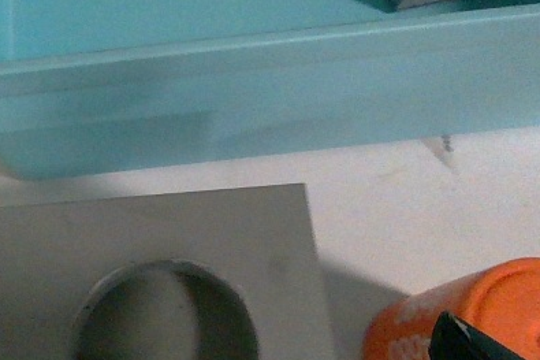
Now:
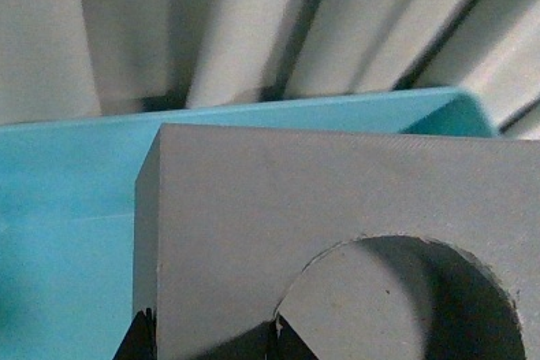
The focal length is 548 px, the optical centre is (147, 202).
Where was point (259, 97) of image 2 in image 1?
out of view
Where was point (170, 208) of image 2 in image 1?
moved
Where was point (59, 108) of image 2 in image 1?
out of view
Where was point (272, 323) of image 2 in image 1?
on the gripper
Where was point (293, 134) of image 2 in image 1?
moved
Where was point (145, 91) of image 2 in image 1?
out of view
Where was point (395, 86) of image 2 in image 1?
out of view
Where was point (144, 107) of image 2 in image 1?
out of view
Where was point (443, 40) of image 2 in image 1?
out of view
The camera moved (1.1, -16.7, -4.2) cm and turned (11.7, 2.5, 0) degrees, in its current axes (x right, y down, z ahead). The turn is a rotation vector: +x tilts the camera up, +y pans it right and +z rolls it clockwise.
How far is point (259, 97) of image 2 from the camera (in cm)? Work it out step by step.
Same point in image 1: out of view, so can't triangulate
Depth ≈ 33.4 cm
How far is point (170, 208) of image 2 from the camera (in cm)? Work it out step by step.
Same point in image 1: it moved, so can't triangulate
Depth ≈ 9.5 cm
